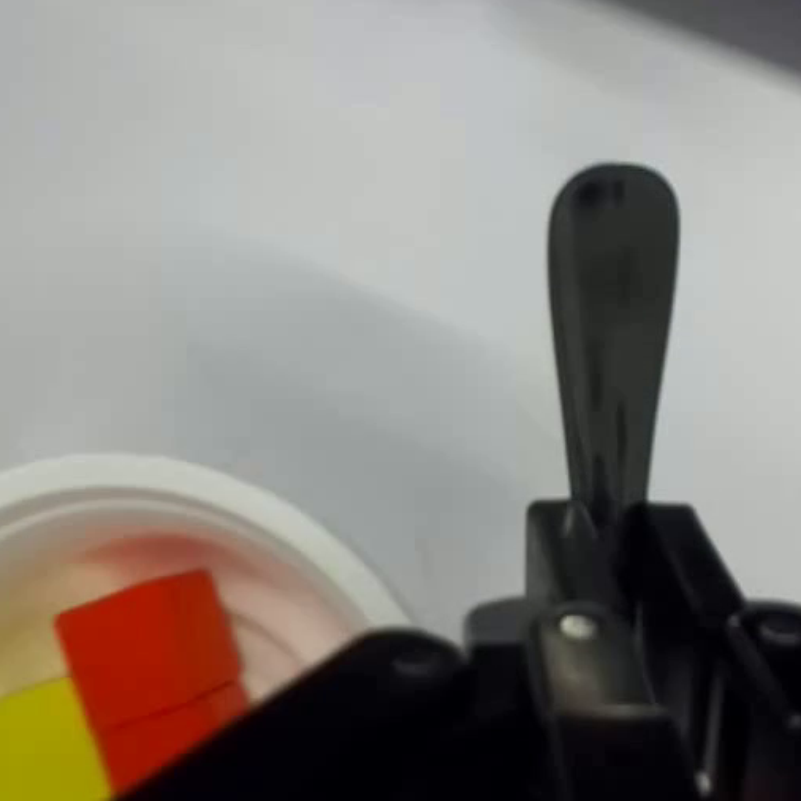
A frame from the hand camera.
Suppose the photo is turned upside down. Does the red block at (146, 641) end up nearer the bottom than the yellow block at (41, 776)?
Yes.
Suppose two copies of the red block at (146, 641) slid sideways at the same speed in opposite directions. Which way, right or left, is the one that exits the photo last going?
Right.
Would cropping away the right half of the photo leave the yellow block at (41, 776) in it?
Yes.
